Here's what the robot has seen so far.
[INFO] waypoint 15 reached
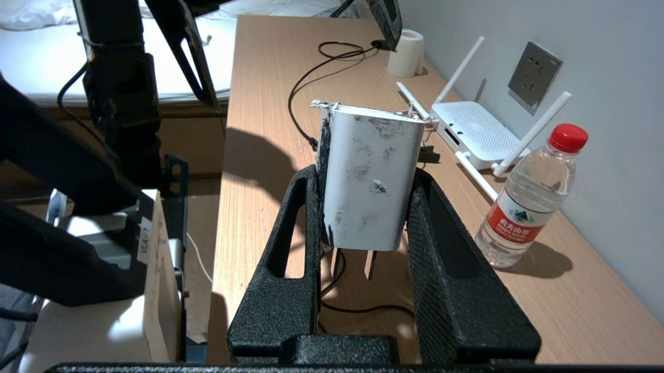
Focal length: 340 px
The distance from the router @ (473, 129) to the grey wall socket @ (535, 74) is 15 cm.
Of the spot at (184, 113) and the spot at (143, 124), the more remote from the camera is the spot at (184, 113).
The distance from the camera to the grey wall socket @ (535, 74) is 64 cm.
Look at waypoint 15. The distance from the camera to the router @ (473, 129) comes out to 68 cm.
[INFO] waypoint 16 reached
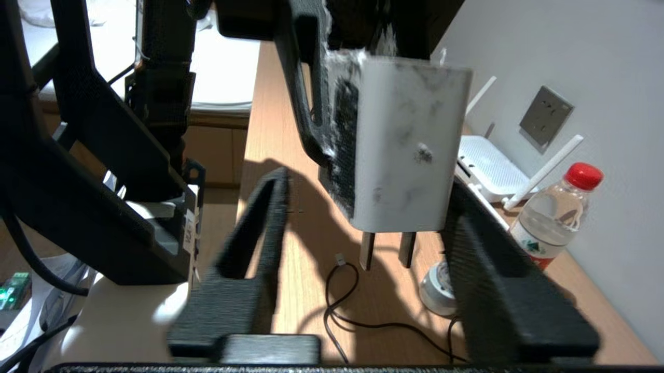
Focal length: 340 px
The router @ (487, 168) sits 69 cm from the camera.
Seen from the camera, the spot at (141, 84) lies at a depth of 48 cm.
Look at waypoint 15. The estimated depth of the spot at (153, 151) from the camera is 56 cm.
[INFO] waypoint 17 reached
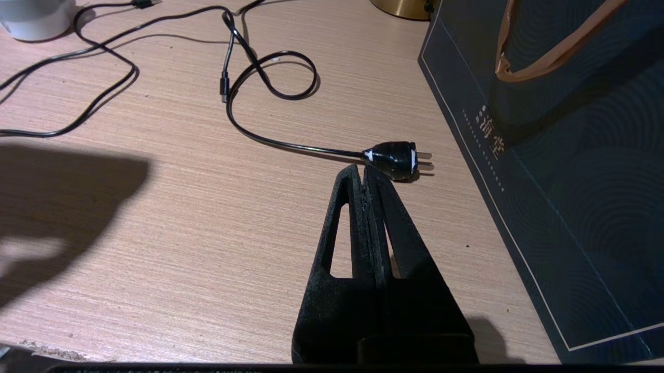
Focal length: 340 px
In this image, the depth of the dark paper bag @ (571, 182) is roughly 18 cm.
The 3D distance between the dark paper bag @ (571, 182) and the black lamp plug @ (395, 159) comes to 11 cm.
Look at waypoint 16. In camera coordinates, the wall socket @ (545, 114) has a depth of 68 cm.
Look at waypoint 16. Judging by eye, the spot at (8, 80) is 15 cm from the camera.
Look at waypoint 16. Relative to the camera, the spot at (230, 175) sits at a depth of 158 cm.
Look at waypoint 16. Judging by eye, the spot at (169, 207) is 28 cm from the camera.
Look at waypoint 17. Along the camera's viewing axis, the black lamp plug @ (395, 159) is 25 cm out.
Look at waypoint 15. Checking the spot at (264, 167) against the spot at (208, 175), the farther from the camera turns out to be the spot at (208, 175).
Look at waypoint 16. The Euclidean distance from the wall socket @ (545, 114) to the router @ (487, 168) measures 16 cm.
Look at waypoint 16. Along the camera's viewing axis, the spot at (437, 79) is 8 cm out.
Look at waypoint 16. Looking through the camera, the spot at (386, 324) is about 41 cm away.
